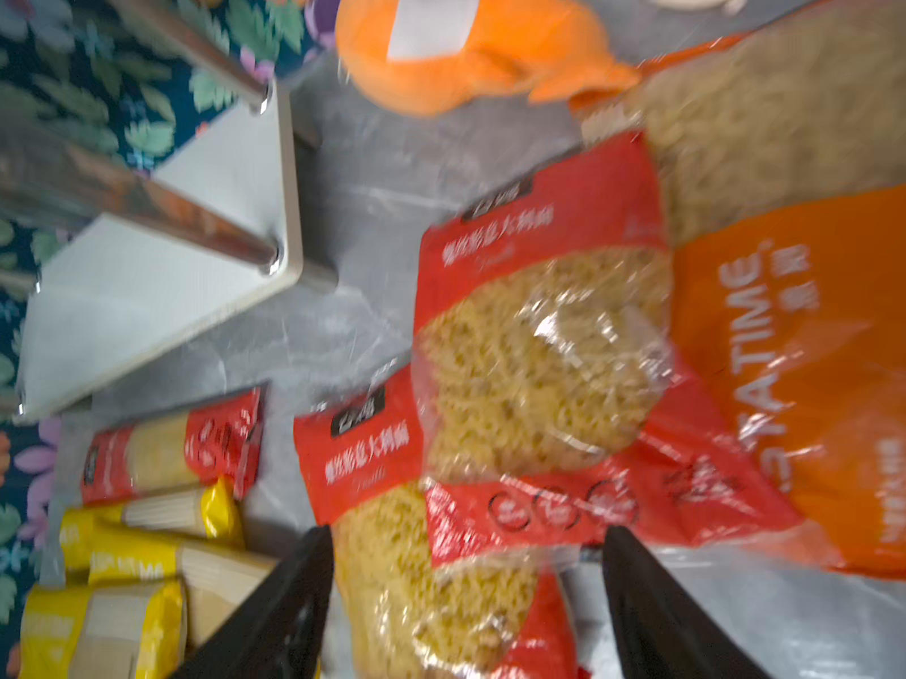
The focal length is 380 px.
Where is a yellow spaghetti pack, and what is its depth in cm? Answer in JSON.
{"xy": [105, 632], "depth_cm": 34.0}
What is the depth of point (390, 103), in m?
0.301
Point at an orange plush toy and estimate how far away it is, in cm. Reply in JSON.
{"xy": [430, 55], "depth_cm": 26.1}
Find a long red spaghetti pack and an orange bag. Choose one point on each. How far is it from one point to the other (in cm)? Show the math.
Long red spaghetti pack: at (577, 432), depth ≈ 18.3 cm
Orange bag: at (830, 298), depth ≈ 15.6 cm
Gap across the image ≈ 11.2 cm
Depth gap = 18.3 - 15.6 = 2.7 cm
Total distance = √(gap across the image² + depth gap²) = √(11.2² + 2.7²) = 11.5 cm
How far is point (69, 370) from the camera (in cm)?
44.1
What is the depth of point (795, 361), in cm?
15.9
